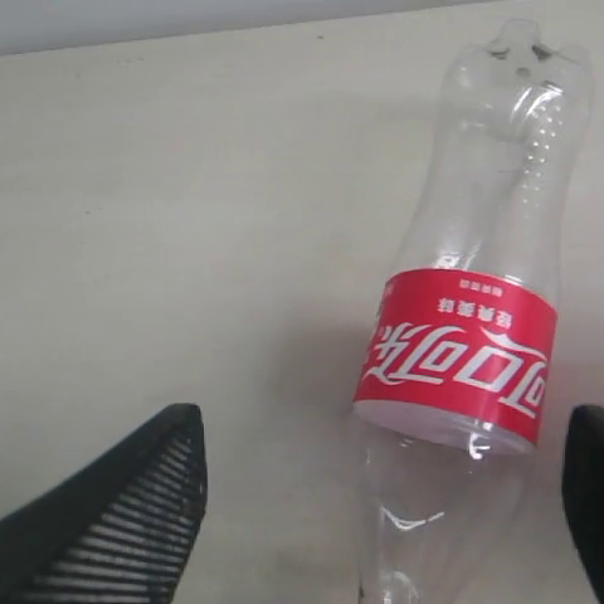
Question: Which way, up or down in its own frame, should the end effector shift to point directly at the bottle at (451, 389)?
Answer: Down

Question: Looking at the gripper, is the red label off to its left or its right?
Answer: Right

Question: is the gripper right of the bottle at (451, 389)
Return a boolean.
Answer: False

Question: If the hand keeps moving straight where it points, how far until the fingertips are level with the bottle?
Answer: 6.2 cm

